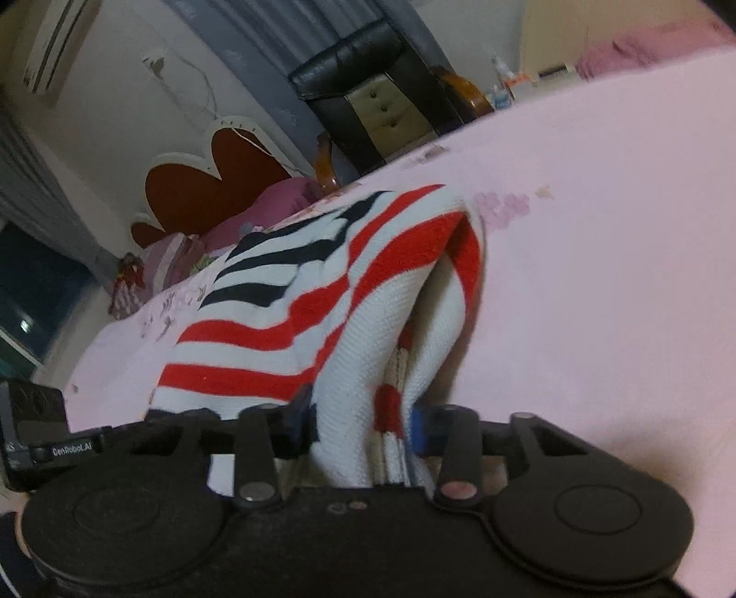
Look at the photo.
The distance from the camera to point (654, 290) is 10.9 centimetres.
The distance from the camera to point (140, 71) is 114.7 centimetres.
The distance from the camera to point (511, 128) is 24.0 centimetres.
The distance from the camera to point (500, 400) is 13.1 centimetres.
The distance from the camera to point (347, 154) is 116.7 centimetres.
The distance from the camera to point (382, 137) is 111.0 centimetres.
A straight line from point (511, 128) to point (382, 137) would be 99.1 centimetres long.
